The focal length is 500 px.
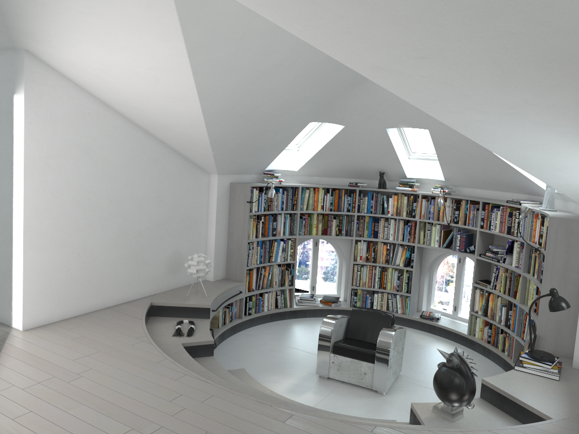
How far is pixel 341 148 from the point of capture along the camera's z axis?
7.18m

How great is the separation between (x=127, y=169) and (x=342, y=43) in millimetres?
3350

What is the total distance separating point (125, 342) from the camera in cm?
461

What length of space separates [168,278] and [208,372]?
2.09 metres

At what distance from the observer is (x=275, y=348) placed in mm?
6469

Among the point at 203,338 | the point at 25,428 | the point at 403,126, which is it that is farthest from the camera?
the point at 403,126

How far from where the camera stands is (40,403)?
347 centimetres

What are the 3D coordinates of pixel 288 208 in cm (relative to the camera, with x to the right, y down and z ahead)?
(-2, 9, 743)

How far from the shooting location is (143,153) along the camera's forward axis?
5.78 meters

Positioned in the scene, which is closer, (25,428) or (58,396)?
(25,428)

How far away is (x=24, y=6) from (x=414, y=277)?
5993 mm

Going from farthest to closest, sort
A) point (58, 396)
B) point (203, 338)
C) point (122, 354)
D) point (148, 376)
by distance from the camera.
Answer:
point (203, 338), point (122, 354), point (148, 376), point (58, 396)

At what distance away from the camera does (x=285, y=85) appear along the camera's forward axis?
5030 mm

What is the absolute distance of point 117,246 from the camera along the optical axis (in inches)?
221

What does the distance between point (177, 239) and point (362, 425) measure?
369cm

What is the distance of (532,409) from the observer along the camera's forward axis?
386 cm

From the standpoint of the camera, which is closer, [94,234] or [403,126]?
[94,234]

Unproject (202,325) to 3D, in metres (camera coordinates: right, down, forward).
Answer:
(-0.99, 1.40, 5.66)

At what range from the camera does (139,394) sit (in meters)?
3.68

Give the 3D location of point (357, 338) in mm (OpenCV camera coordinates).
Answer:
(800, 1601, 5886)

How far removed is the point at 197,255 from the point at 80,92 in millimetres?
2267

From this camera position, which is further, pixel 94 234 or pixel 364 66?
pixel 94 234

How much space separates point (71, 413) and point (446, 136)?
5062 mm
